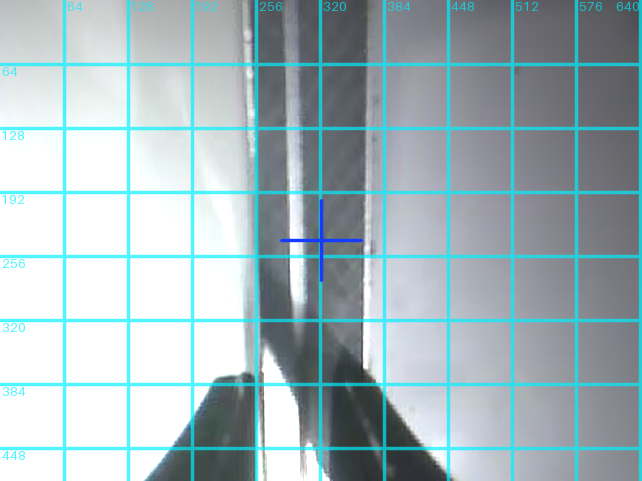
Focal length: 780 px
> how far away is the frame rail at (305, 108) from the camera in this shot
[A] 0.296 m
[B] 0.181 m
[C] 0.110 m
[C]
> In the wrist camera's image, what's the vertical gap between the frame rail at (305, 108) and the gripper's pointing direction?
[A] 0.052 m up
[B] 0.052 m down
[A]
